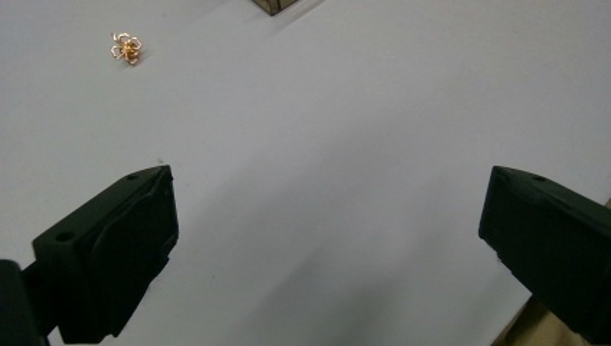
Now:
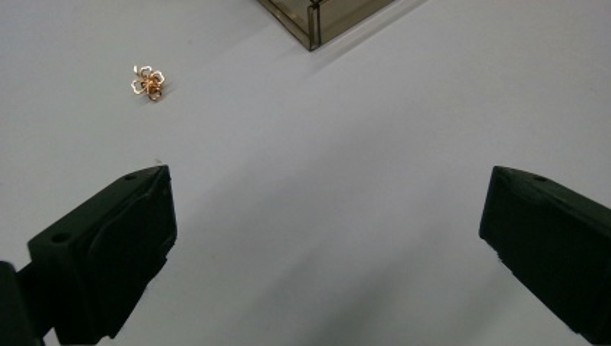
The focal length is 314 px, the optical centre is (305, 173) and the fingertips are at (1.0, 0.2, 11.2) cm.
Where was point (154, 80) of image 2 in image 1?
[132, 45]
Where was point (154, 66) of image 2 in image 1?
[131, 33]
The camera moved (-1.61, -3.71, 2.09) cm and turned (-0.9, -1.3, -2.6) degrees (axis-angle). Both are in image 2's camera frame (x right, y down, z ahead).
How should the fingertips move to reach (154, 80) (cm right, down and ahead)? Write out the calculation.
In image 1: (132, 45)
Lens distortion: small
Without the rotation = (132, 45) rotated by (0.9, 1.3, 2.6) degrees = (146, 33)
Parallax in y = 33 − 80 = -47 px
Pixels from centre = 33 − 173 = -140 px
Depth = (focal length × move down − pixels from centre × move ahead) ÷ parallax = (314 × (-3.71) − (-140) × 2.09) ÷ (-47) = (-1164.94 − (-292.6)) ÷ (-47) = -872.34 ÷ (-47) = 18.6 cm
Right of the camera = (x − centre x) × depth ÷ focal length = (154 − 305) × 18.6 ÷ 314 = -8.9 cm
Down from the camera = (y − centre y) × depth ÷ focal length = (80 − 173) × 18.6 ÷ 314 = -5.5 cm
From the fingertips = (right, down, depth) − fingertips = (-8.9, -5.5, 18.6) − (1.0, 0.2, 11.2) = (-9.9, -5.7, 7.4) cm
Is that point where the fingertips would close? no
